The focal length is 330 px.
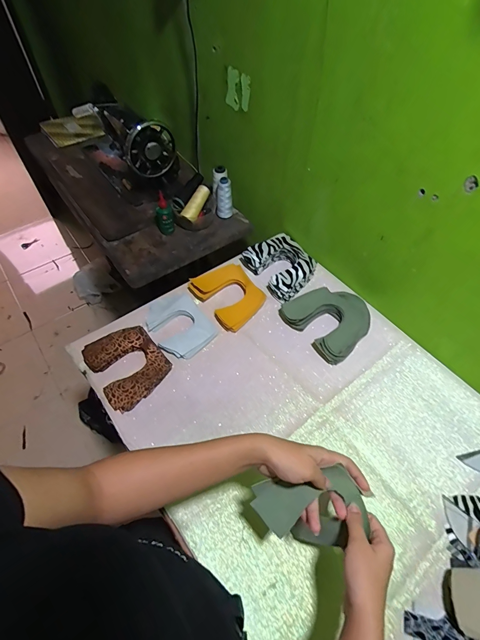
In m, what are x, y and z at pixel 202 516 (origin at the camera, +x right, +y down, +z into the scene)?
(-0.060, 0.319, 0.538)

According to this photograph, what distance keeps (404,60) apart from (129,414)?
737 mm

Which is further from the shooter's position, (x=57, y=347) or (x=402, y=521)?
(x=57, y=347)

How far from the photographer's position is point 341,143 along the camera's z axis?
640mm

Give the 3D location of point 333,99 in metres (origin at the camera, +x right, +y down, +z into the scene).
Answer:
(0.171, -0.402, 0.604)

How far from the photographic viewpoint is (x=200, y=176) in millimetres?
946

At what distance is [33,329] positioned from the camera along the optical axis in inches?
66.17

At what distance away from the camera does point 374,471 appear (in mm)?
575

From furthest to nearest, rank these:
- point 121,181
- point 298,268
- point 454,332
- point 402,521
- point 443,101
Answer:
point 121,181 > point 298,268 > point 454,332 > point 402,521 > point 443,101

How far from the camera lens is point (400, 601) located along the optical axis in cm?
47.9

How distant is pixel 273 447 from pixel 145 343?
398 mm

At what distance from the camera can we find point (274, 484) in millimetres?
425

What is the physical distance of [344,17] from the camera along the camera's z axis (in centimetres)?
52.3

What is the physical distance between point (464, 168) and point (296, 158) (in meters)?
0.393

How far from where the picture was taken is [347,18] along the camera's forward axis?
0.519 metres

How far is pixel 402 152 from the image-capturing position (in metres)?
0.564

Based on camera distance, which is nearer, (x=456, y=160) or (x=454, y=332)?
(x=456, y=160)

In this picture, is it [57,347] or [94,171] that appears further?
[57,347]

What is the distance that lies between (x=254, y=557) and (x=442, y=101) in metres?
0.733

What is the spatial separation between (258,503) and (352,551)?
4.61 inches

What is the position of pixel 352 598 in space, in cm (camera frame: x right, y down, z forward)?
(11.7, 29.2, 34.8)

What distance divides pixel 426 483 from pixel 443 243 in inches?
16.42

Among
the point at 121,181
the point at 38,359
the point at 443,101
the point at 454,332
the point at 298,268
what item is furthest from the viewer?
the point at 38,359
